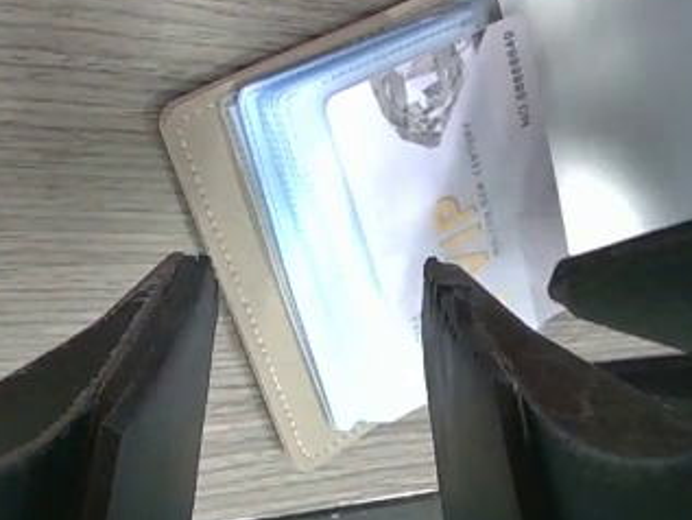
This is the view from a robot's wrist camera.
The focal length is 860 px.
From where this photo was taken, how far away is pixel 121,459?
Pixel 121,459 sits about 8.5 centimetres away.

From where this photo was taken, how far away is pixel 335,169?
Pixel 335,169 sits about 19.3 centimetres away.

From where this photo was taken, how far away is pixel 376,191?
Pixel 376,191 sits about 19.9 centimetres away.

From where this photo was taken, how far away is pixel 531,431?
Pixel 531,431 sits about 7.9 centimetres away.

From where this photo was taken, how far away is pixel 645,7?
Pixel 645,7 sits about 22.0 centimetres away.

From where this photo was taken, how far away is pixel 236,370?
Pixel 236,370 sits about 21.2 centimetres away.

